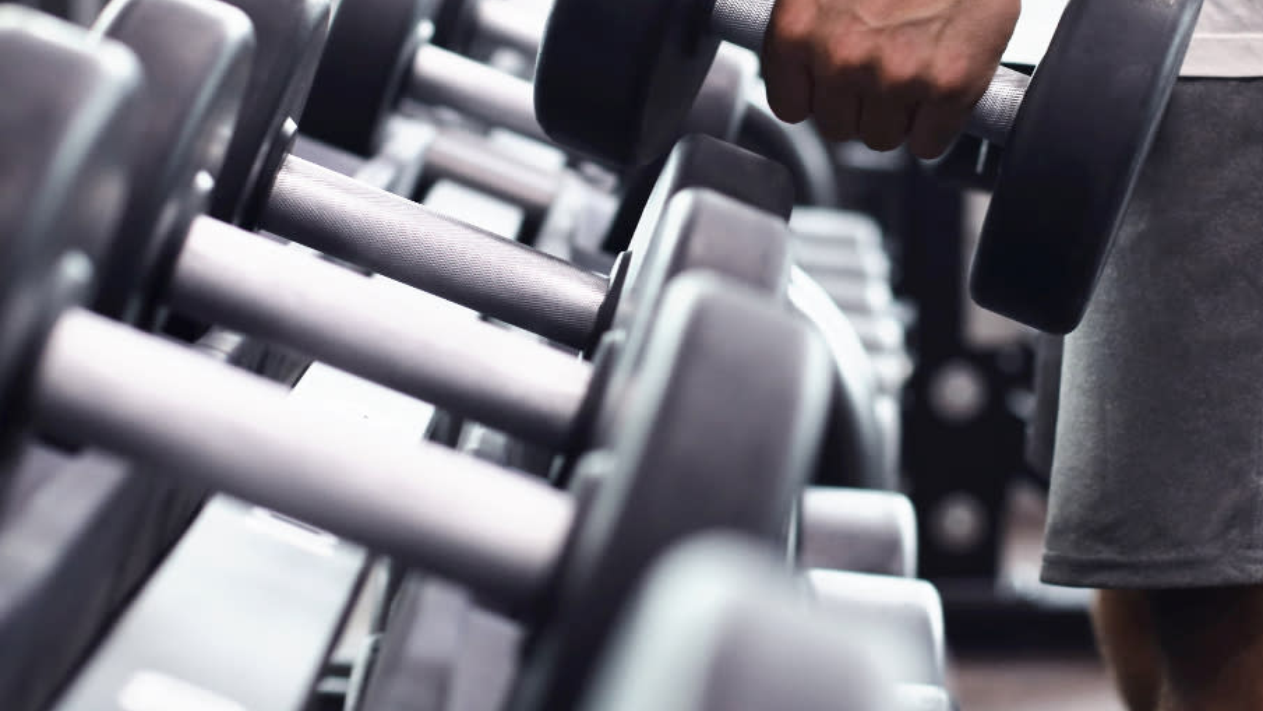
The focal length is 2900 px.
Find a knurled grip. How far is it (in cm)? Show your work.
Pixel: (436, 254)
Edge pixels: (275, 190), (596, 317)
Span in pixels = sqrt((596 - 275)**2 + (317 - 190)**2) = 345 px
Actual span ~ 14.3 cm
Distance from the camera = focal length * actual span / span in pixels = 2900 * 14.3 / 345 = 120.2 cm
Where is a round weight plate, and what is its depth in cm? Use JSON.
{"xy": [1082, 137], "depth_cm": 127.0}
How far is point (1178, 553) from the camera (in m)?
1.392
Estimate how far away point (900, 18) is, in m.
1.313
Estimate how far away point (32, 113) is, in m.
0.868
